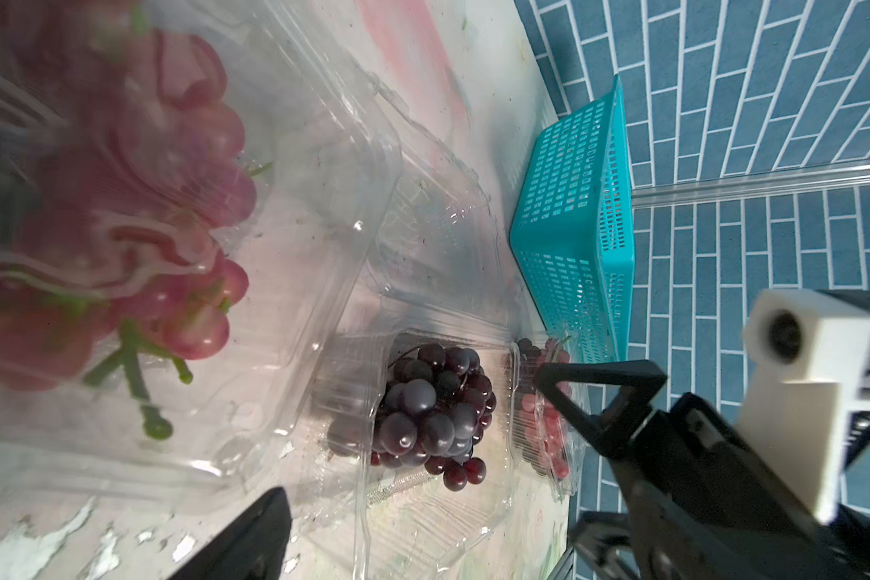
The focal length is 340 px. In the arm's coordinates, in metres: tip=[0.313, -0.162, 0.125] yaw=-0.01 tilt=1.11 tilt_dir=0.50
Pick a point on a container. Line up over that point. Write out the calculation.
Container: pixel (321, 157)
Spot straight below the gripper: (234, 413)
Error right in the picture ≈ 0.044 m
Error up in the picture ≈ 0.117 m
Picture right, in the arm's axes = (cos(yaw), sin(yaw)) = (cos(-0.01), sin(-0.01)) = (1.000, -0.010)
Picture up, in the arm's axes = (-sin(yaw), cos(yaw)) = (0.010, 1.000)
Move = error right × picture right + error up × picture up = 0.044 × (1.000, -0.010) + 0.117 × (0.010, 1.000) = (0.045, 0.117) m
Goal = tip + move = (0.313, -0.162) + (0.045, 0.117) = (0.358, -0.045) m
Distance to move = √(0.045² + 0.117²) = 0.125 m
Lined up already (within 0.02 m)? 0.125 ≥ 0.02, so no
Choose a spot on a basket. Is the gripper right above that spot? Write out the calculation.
Basket: pixel (571, 236)
Spot straight below the gripper: (234, 413)
Error right in the picture ≈ 0.274 m
Error up in the picture ≈ 0.097 m
Picture right, in the arm's axes = (cos(yaw), sin(yaw)) = (cos(-0.01), sin(-0.01)) = (1.000, -0.010)
Picture up, in the arm's axes = (-sin(yaw), cos(yaw)) = (0.010, 1.000)
Move = error right × picture right + error up × picture up = 0.274 × (1.000, -0.010) + 0.097 × (0.010, 1.000) = (0.275, 0.094) m
Goal = tip + move = (0.313, -0.162) + (0.275, 0.094) = (0.588, -0.068) m
Distance to move = √(0.275² + 0.094²) = 0.291 m
Lined up (within 0.02 m)? 0.291 ≥ 0.02, so no
